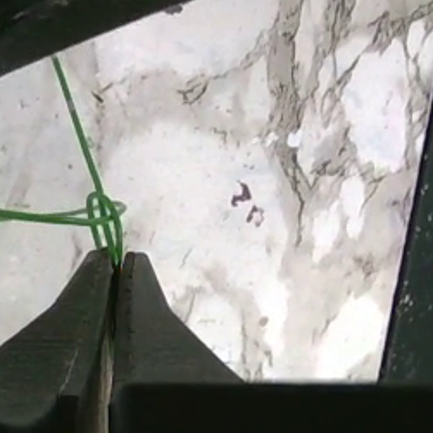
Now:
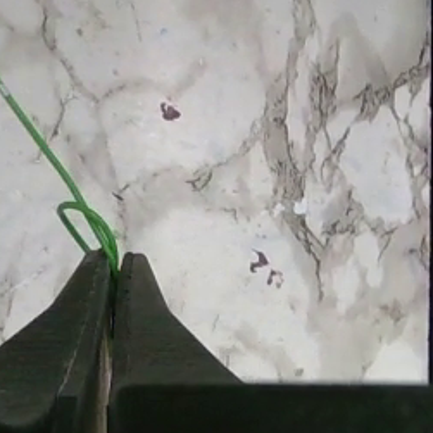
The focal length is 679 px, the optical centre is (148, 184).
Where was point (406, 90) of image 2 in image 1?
[421, 26]
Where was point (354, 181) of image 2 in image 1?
[353, 119]
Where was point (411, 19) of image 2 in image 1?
out of view
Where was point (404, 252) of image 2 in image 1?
[387, 203]
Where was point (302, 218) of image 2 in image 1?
[294, 152]
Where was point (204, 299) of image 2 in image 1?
[177, 230]
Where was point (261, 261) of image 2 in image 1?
[244, 194]
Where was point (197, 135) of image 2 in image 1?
[197, 38]
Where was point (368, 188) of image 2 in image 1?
[365, 129]
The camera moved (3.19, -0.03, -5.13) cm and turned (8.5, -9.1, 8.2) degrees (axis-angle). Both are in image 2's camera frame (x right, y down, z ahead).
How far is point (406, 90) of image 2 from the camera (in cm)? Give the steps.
Match in image 1: (421, 26)
Lens distortion: small
Corrected for the turn = (421, 26) rotated by (-8.5, 9.1, -8.2) degrees = (525, 74)
Shift in x = 525 - 406 = 119 px
Pixels from centre = 525 - 148 = 377 px
Depth = (focal length * move right - pixels from centre * move ahead) / shift = (679 * 3.19 - 377 * (-5.13)) / 119 = (2166.01 - (-1934.01)) / 119 = 4100.02 / 119 = 34.5 cm
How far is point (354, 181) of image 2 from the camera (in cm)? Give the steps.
Match in image 1: (353, 119)
Lens distortion: small
Corrected for the turn = (353, 119) rotated by (-8.5, 9.1, -8.2) degrees = (471, 181)
Shift in x = 471 - 354 = 117 px
Pixels from centre = 471 - 148 = 323 px
Depth = (focal length * move right - pixels from centre * move ahead) / shift = (679 * 3.19 - 323 * (-5.13)) / 117 = (2166.01 - (-1656.99)) / 117 = 3823 / 117 = 32.7 cm
